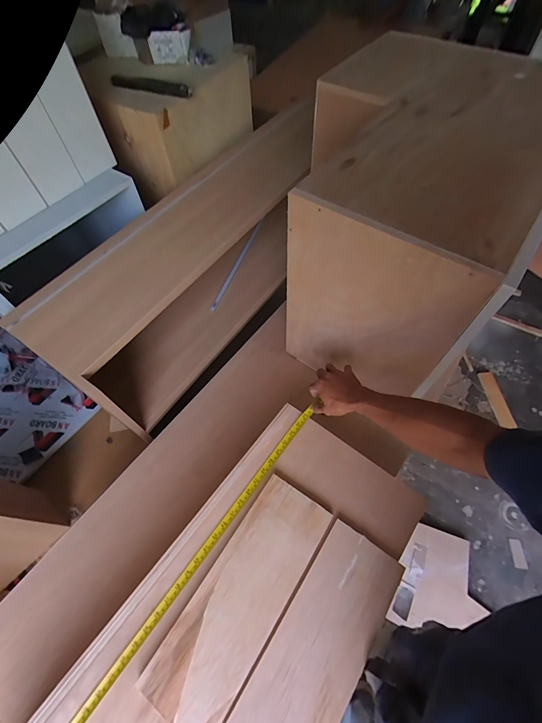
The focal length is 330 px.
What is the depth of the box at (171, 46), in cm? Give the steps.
Edge pixels: (147, 43), (190, 43)
Actual span ~ 15.5 cm
Span in pixels = 190 - 147 = 43 px
Distance = focal length * actual span / span in pixels = 330 * 15.5 / 43 = 119.0 cm
